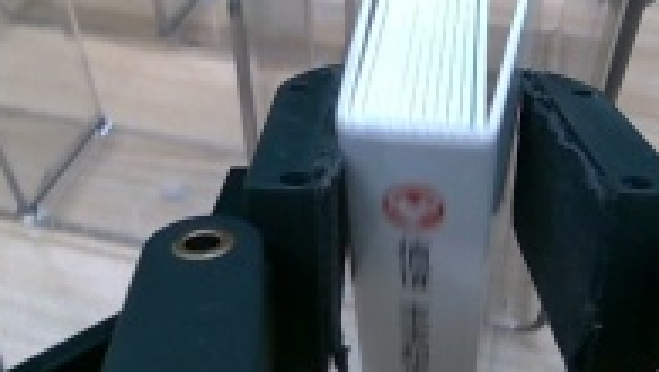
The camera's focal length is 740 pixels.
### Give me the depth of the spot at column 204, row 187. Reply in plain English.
Around 247 mm.

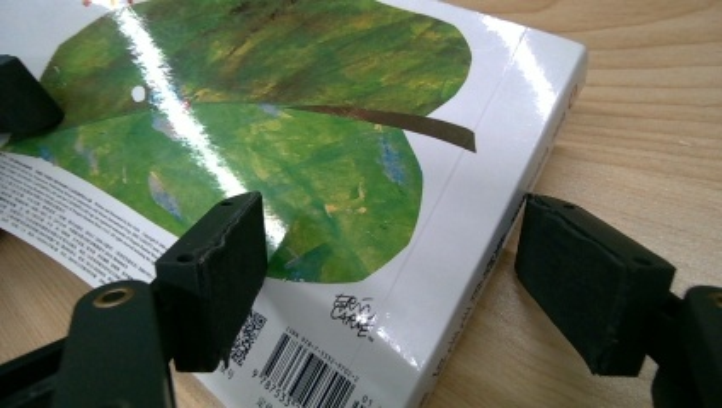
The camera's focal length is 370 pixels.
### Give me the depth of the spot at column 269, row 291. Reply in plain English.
Around 89 mm.

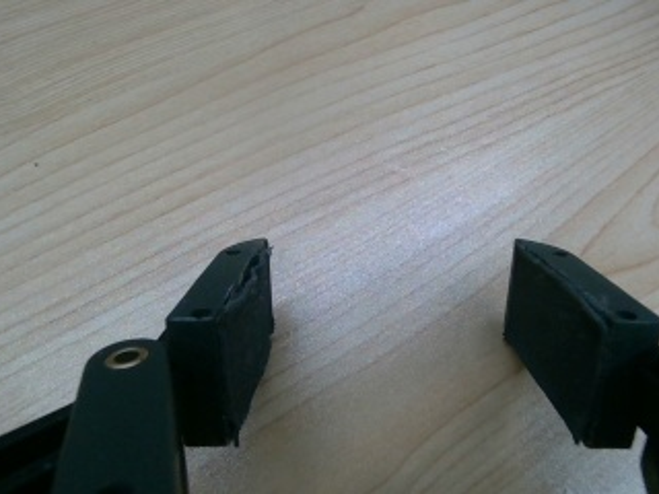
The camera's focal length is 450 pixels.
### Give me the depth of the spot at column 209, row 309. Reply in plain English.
Around 68 mm.

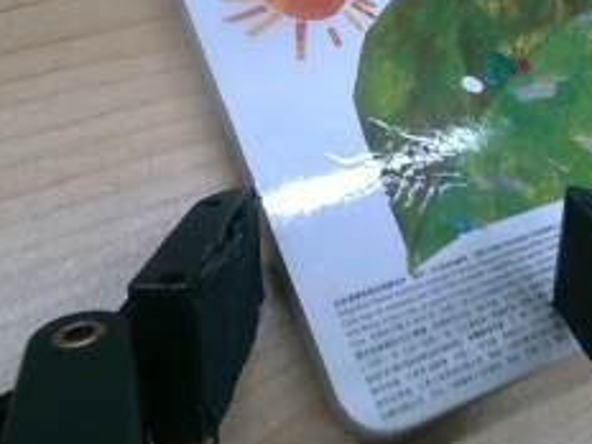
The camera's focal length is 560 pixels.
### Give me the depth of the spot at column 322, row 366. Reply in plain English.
Around 96 mm.

